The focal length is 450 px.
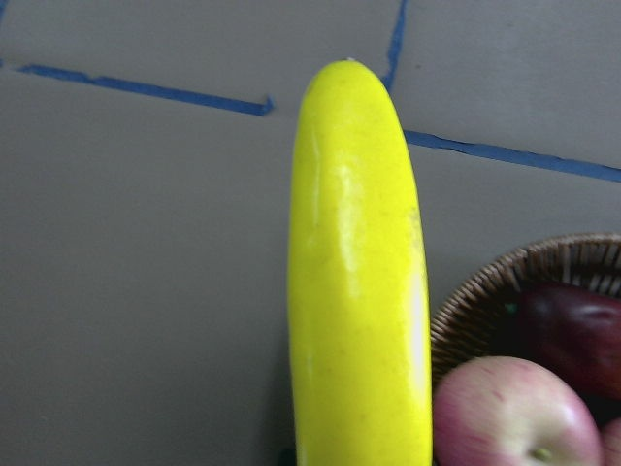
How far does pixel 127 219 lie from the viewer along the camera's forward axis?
38.0 cm

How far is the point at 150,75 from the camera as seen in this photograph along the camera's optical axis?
399 mm

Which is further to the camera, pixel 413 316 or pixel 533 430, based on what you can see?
pixel 533 430

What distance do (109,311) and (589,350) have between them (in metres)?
0.341

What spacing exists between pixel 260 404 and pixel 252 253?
0.112 meters

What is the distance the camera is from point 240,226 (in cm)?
35.8

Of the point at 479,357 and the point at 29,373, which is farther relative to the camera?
the point at 29,373

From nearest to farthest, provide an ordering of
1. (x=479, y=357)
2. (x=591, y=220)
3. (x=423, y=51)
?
(x=479, y=357) → (x=591, y=220) → (x=423, y=51)

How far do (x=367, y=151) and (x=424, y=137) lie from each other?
226mm

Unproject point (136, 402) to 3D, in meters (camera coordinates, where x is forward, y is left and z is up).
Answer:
(0.352, 0.138, -0.134)

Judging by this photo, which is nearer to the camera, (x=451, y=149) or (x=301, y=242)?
(x=301, y=242)

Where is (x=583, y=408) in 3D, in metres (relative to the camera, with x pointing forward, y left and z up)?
(0.227, -0.138, -0.090)

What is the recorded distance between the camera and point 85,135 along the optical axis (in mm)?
402

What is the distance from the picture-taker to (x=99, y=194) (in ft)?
1.277

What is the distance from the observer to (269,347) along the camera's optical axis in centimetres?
33.8

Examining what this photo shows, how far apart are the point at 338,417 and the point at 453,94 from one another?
0.292m

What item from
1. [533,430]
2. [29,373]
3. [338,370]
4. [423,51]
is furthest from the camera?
[29,373]

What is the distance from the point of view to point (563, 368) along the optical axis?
0.247 metres

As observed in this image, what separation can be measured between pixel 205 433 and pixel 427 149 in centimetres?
27.1

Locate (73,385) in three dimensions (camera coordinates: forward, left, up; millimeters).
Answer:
(365, 194, -126)

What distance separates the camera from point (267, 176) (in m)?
0.361

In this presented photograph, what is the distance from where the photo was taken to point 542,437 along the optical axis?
21.7 centimetres

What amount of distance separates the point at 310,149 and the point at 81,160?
1.101 feet
